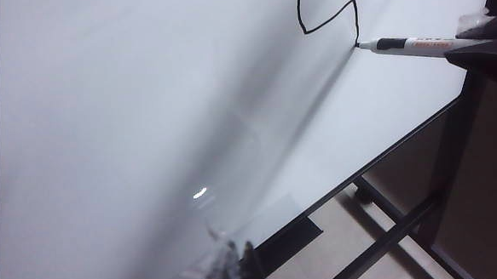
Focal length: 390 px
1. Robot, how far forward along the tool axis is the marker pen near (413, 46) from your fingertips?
approximately 9.3 inches
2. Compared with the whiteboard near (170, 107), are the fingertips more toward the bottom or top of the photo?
bottom
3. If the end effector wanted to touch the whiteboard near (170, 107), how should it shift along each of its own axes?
left by 2.7 inches, down by 2.4 inches, forward by 7.1 inches
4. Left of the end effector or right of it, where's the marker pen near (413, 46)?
right
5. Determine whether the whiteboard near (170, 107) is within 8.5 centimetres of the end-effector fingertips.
no
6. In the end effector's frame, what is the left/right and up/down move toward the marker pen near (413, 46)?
right by 4.7 inches, down by 1.3 inches
